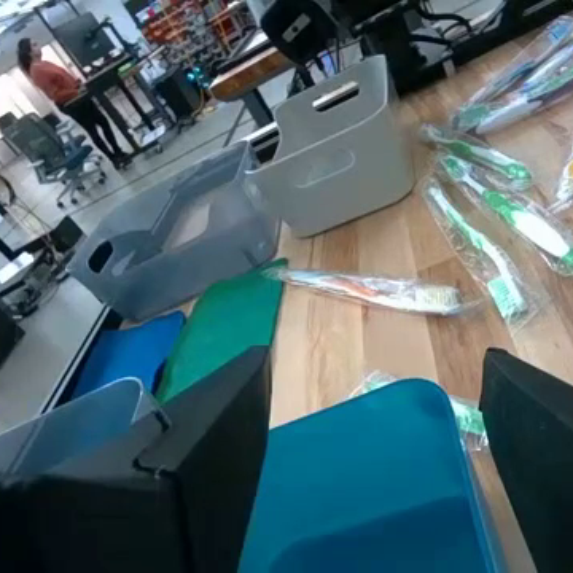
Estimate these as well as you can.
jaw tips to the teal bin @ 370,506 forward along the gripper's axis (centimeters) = 9.0
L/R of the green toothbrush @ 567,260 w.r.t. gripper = right
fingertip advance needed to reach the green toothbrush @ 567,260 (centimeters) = 19.5
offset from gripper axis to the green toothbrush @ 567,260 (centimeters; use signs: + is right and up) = [12.5, -3.1]
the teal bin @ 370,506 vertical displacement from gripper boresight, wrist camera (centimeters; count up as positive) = -11.7
